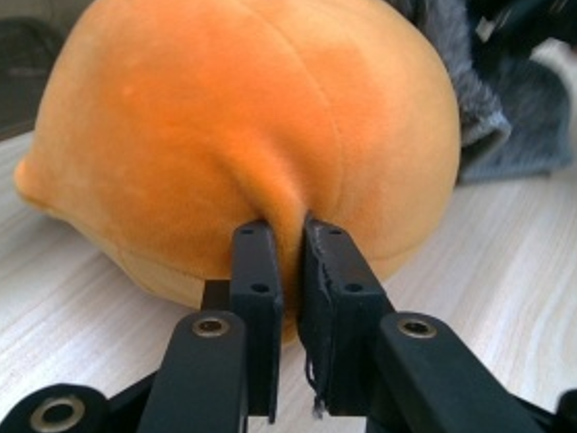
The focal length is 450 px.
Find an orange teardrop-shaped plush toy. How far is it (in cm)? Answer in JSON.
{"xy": [249, 104], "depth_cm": 10.7}
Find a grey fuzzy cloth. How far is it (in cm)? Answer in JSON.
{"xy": [513, 104], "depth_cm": 21.9}
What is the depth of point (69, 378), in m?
0.151
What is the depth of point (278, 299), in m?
0.079
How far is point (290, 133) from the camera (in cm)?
11.7
